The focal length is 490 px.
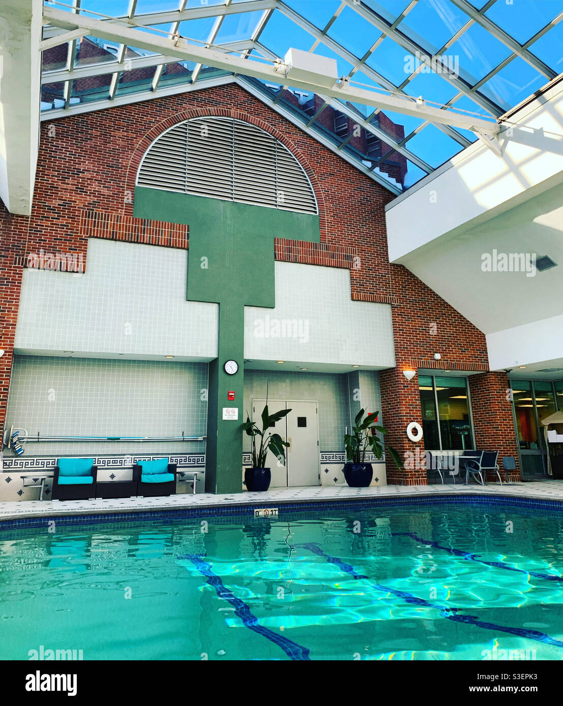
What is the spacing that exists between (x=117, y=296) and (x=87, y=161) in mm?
2850

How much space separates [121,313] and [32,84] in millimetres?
4462

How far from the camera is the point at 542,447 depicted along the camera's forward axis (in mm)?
13297

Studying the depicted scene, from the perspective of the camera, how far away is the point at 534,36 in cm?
741

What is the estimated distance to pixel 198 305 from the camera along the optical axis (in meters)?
9.95

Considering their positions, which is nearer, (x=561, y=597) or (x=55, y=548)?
(x=561, y=597)

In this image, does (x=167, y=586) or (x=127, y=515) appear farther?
(x=127, y=515)

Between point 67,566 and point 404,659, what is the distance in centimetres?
322

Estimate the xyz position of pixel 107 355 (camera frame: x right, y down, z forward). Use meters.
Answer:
(-3.34, 0.04, 9.47)

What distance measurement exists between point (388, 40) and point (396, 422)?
762 centimetres

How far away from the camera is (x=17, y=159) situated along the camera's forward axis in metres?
7.11

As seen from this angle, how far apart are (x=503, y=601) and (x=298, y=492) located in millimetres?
6431

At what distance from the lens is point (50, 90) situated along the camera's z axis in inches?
360

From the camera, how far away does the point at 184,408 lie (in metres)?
10.3

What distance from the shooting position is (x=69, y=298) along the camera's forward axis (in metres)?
9.10

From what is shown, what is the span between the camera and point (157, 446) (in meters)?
9.98

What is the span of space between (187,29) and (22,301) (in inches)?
225

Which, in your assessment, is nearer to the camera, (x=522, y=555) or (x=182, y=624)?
(x=182, y=624)

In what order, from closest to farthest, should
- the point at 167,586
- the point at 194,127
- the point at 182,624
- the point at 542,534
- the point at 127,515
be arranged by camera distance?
1. the point at 182,624
2. the point at 167,586
3. the point at 542,534
4. the point at 127,515
5. the point at 194,127

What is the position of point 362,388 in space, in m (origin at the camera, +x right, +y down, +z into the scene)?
(1.93, 0.84, 11.69)

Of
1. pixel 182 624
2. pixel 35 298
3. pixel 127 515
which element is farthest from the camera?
pixel 35 298

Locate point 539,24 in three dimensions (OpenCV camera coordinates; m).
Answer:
(3.77, -4.81, 7.21)

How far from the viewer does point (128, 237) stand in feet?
31.8
